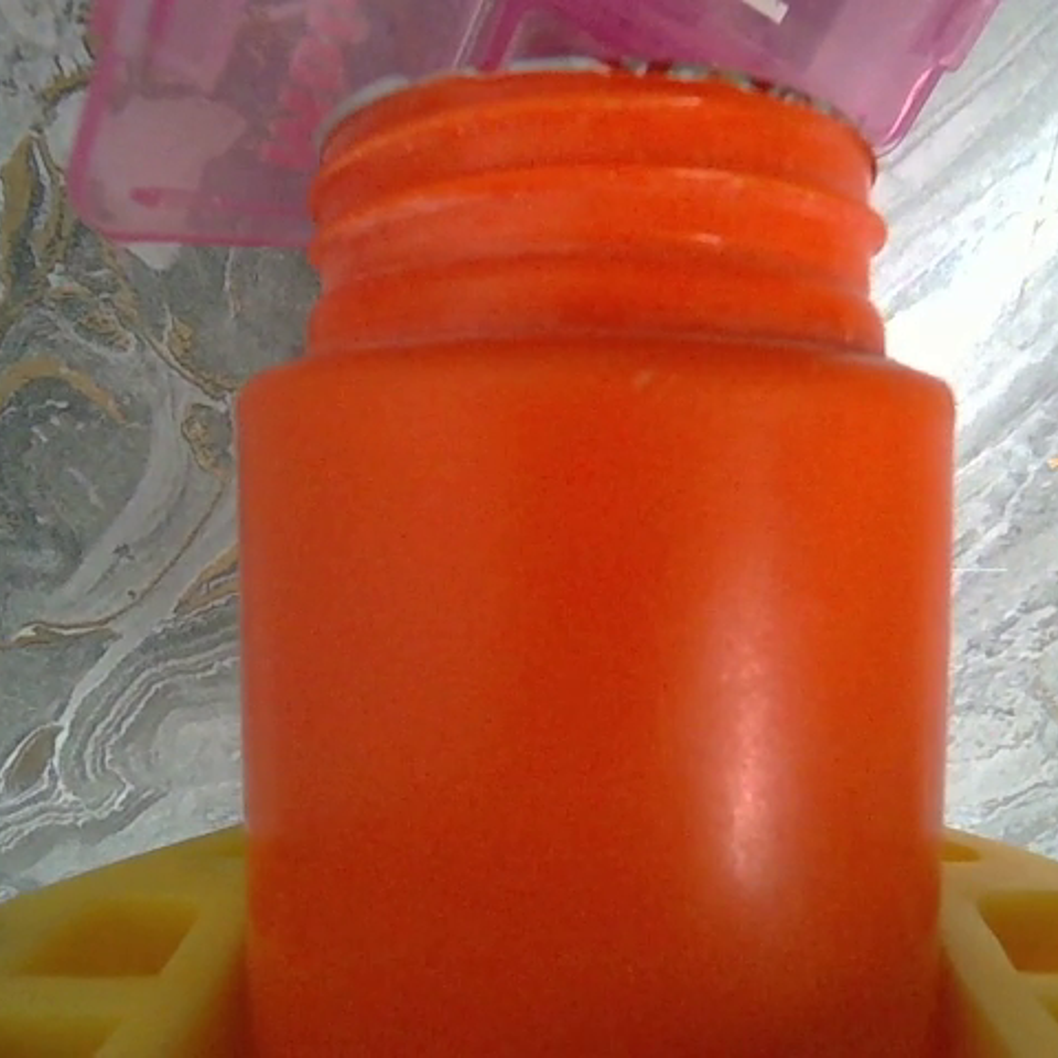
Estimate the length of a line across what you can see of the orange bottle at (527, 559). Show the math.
Real size ≈ 5.3 cm
Edges: (243, 559), (951, 559)
Apparent size = 951 − 243 = 708 px
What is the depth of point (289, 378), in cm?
6.0
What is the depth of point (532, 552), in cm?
5.3
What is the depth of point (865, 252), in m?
0.067
